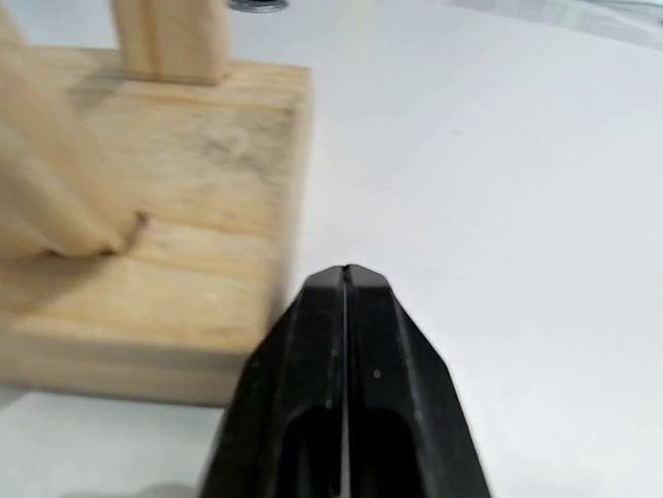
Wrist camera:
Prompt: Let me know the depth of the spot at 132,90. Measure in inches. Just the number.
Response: 5.8

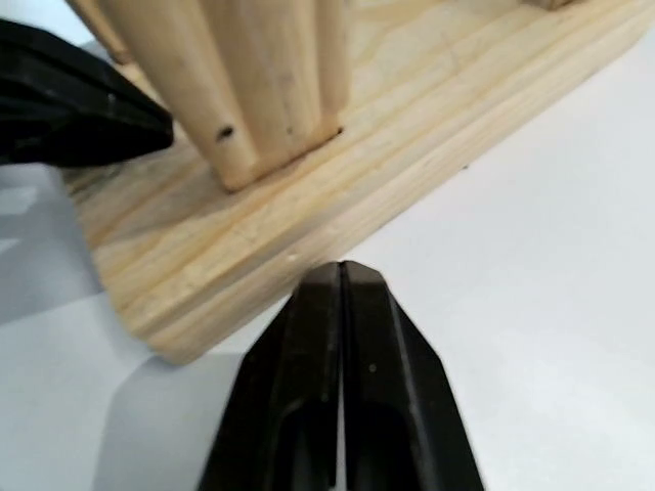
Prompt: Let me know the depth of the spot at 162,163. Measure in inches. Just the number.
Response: 3.9

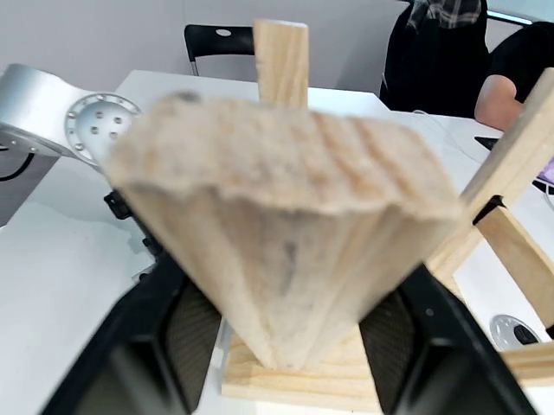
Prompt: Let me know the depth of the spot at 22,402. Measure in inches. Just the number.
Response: 7.2

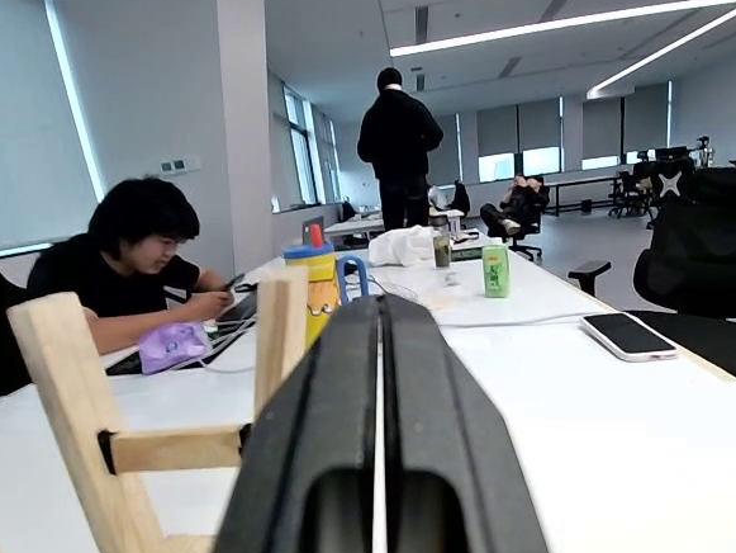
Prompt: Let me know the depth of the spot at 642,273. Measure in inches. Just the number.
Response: 62.3

